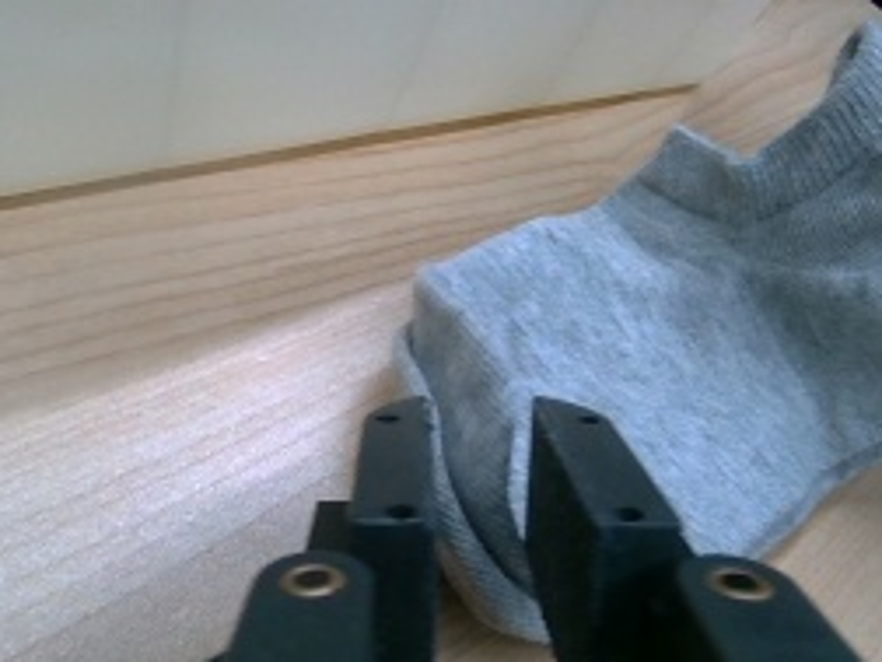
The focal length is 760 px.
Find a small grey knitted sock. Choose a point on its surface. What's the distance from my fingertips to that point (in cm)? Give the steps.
Where the fingertips would meet: at (474, 434), depth: about 11.2 cm
Small grey knitted sock: at (733, 306), depth: about 16.2 cm
Ahead = object depth - fingertip depth = 16.2 - 11.2 = 5.0 cm
Right of the fingertips: about 6.0 cm
Down from the fingertips: about -2.6 cm
Straight-line distance = sqrt(ahead^2 + right^2 + down^2) = sqrt(5.0^2 + 6.0^2 + (-2.6)^2) = 8.2 cm
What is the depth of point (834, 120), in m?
0.144
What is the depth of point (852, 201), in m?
0.148
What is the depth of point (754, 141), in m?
0.267
